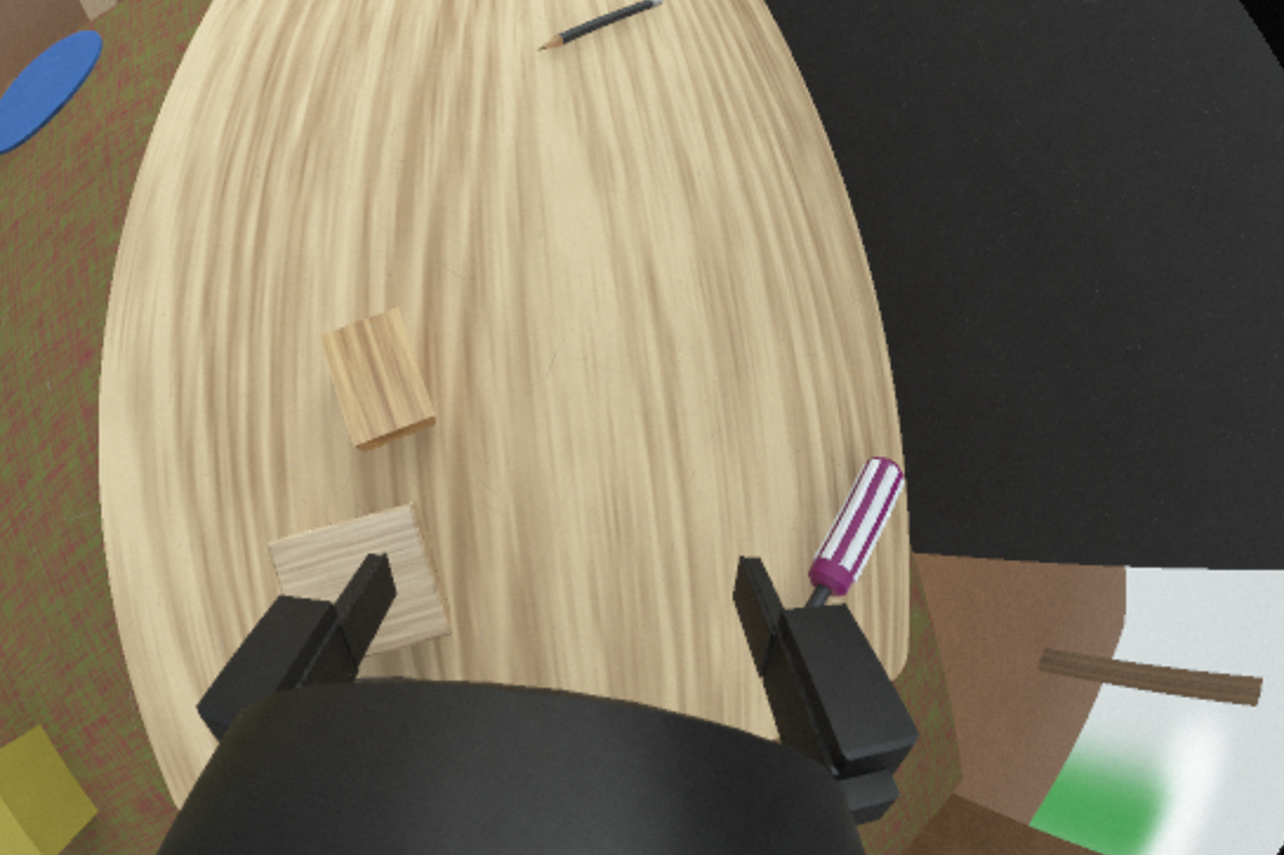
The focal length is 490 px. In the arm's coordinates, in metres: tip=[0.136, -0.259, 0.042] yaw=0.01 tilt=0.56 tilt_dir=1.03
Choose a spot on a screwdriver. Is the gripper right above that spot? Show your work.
Screwdriver: pixel (856, 531)
Spot straight below the gripper: (517, 549)
Offset right in the picture ≈ 0.150 m
Offset up in the picture ≈ 0.000 m
Picture right, in the arm's axes = (cos(yaw), sin(yaw)) = (cos(0.01), sin(0.01)) = (1.000, 0.010)
Picture up, in the arm's axes = (-sin(yaw), cos(yaw)) = (-0.010, 1.000)
Move = offset right · picture right + offset up · picture up = 0.150 · (1.000, 0.010) + 0.000 · (-0.010, 1.000) = (0.150, 0.002) m
Goal = tip + move = (0.136, -0.259) + (0.150, 0.002) = (0.286, -0.257) m
Distance to move = √(0.150² + 0.002²) = 0.150 m
Lined up (within 0.02 m)? 0.150 ≥ 0.02, so no
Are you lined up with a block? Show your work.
Block: pixel (342, 552)
Spot straight below the gripper: (517, 549)
Offset right in the picture ≈ -0.057 m
Offset up in the picture ≈ 0.003 m
Picture right, in the arm's axes = (cos(yaw), sin(yaw)) = (cos(0.01), sin(0.01)) = (1.000, 0.010)
Picture up, in the arm's axes = (-sin(yaw), cos(yaw)) = (-0.010, 1.000)
Move = offset right · picture right + offset up · picture up = -0.057 · (1.000, 0.010) + 0.003 · (-0.010, 1.000) = (-0.057, 0.002) m
Goal = tip + move = (0.136, -0.259) + (-0.057, 0.002) = (0.079, -0.257) m
Distance to move = √((-0.057)² + 0.002²) = 0.057 m
Lined up (within 0.02 m)? 0.057 ≥ 0.02, so no
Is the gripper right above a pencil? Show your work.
Pencil: pixel (601, 22)
Spot straight below the gripper: (517, 549)
Offset right in the picture ≈ 0.034 m
Offset up in the picture ≈ 0.280 m
Picture right, in the arm's axes = (cos(yaw), sin(yaw)) = (cos(0.01), sin(0.01)) = (1.000, 0.010)
Picture up, in the arm's axes = (-sin(yaw), cos(yaw)) = (-0.010, 1.000)
Move = offset right · picture right + offset up · picture up = 0.034 · (1.000, 0.010) + 0.280 · (-0.010, 1.000) = (0.031, 0.280) m
Goal = tip + move = (0.136, -0.259) + (0.031, 0.280) = (0.167, 0.021) m
Distance to move = √(0.031² + 0.280²) = 0.282 m
Lined up (within 0.02 m)? 0.282 ≥ 0.02, so no
